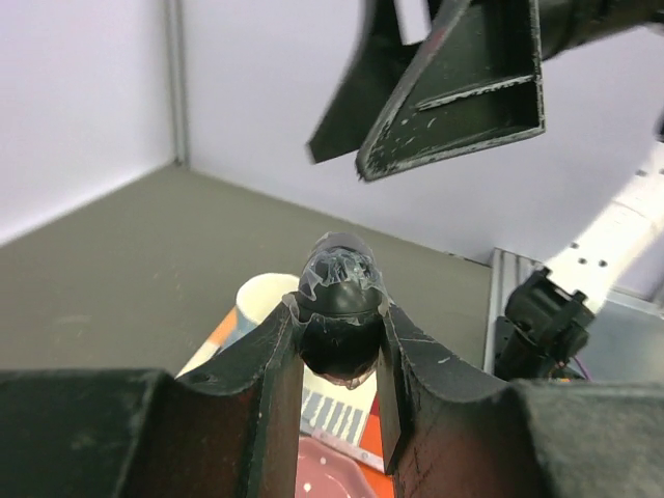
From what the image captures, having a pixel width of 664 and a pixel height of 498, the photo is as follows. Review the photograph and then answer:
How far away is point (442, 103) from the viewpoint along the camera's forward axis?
0.171 metres

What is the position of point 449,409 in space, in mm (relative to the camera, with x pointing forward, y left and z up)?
(40, -11, -16)

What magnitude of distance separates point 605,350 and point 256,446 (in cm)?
71.1

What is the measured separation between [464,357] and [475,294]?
0.507 feet

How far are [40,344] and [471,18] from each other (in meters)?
0.544

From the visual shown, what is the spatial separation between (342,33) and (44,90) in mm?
489

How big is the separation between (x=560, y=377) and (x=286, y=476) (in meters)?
0.558

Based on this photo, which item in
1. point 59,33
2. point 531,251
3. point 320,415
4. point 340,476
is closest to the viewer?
point 340,476

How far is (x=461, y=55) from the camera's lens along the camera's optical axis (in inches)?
6.62

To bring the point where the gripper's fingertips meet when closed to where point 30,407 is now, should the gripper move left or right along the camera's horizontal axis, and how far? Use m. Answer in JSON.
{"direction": "left", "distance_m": 0.027}

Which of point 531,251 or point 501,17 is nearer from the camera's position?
point 501,17

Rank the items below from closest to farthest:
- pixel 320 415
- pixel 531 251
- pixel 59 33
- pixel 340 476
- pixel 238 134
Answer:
pixel 340 476 → pixel 320 415 → pixel 59 33 → pixel 531 251 → pixel 238 134

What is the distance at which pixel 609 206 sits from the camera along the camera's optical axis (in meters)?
0.446

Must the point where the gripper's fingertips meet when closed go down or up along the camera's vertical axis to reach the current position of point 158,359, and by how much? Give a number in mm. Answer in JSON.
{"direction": "down", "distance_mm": 111}

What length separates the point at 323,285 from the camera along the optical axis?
0.353ft

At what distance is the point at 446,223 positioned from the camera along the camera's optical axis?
0.816 meters

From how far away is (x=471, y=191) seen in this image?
2.516 ft

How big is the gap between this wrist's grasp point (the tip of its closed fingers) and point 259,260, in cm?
53.0

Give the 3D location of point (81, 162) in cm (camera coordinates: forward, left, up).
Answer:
(71.8, 45.8, 15.6)

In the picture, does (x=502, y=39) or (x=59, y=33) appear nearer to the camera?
(x=502, y=39)

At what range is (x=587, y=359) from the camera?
1.951 feet

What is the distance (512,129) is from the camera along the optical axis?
6.98 inches

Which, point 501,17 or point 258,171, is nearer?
point 501,17

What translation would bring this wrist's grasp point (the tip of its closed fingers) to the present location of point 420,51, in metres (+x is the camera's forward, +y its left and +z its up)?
(0.017, -0.033, 0.101)

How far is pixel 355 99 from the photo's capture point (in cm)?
24.3

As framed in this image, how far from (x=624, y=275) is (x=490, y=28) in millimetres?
755

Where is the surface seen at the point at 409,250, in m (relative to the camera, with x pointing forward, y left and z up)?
(0.760, -0.135, -0.002)
